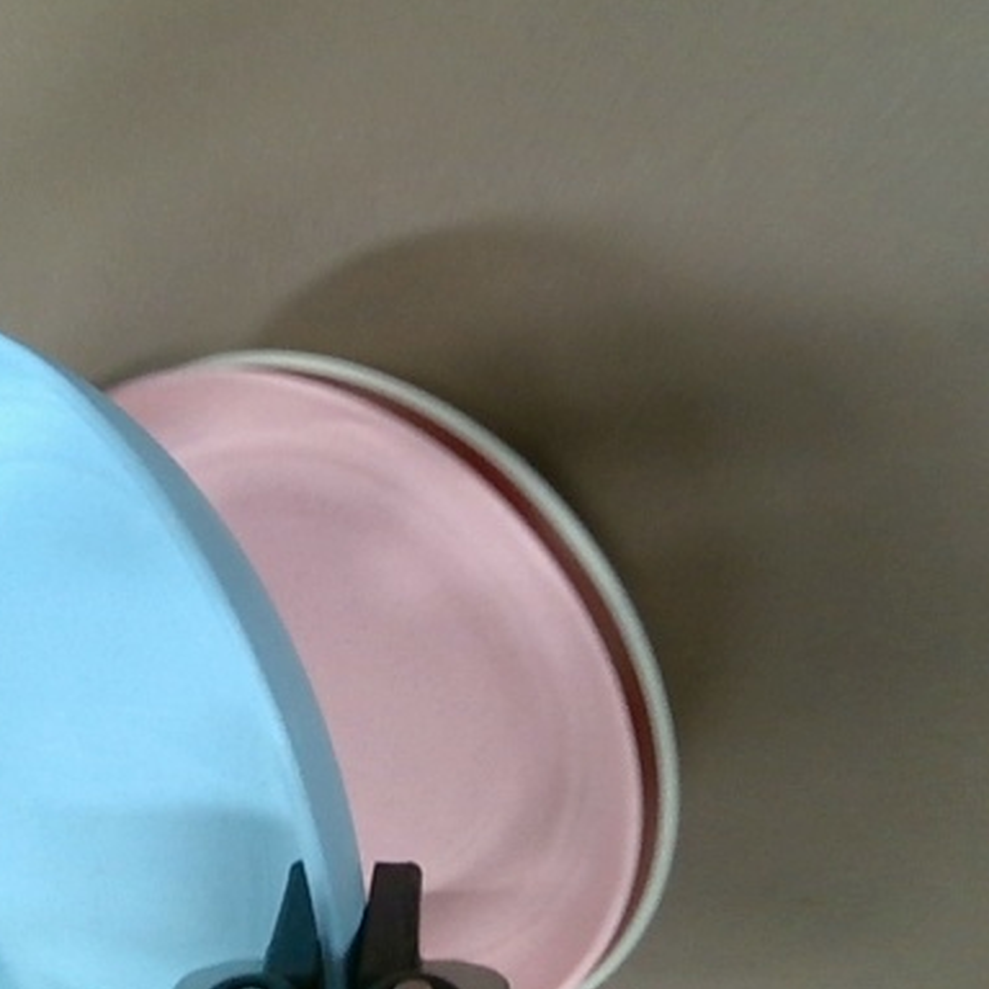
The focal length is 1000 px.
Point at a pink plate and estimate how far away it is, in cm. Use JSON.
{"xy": [475, 686], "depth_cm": 24.0}
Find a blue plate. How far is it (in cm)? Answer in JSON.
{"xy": [45, 763], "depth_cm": 20.3}
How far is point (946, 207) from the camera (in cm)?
18.7
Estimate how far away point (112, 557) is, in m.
0.180
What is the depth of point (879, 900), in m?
0.236
